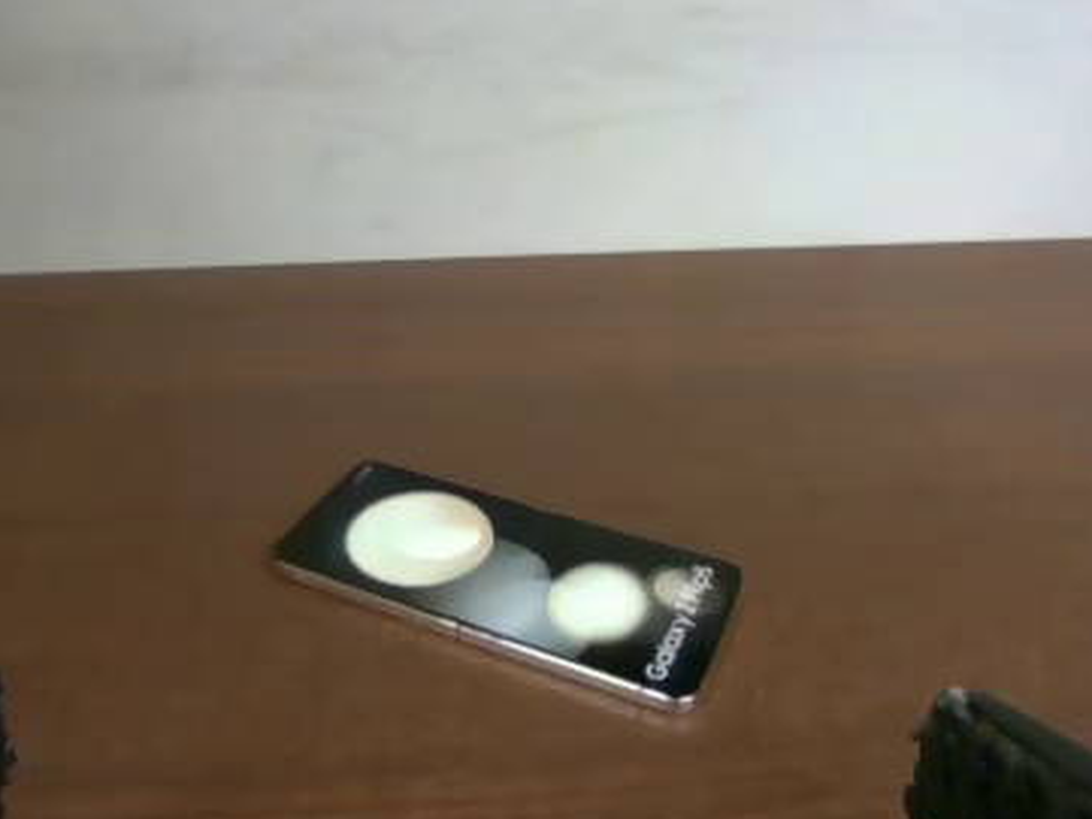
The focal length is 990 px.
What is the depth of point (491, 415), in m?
0.465
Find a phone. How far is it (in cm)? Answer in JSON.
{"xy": [561, 593], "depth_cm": 34.9}
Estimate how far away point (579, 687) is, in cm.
31.9
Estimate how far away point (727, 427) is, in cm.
44.8
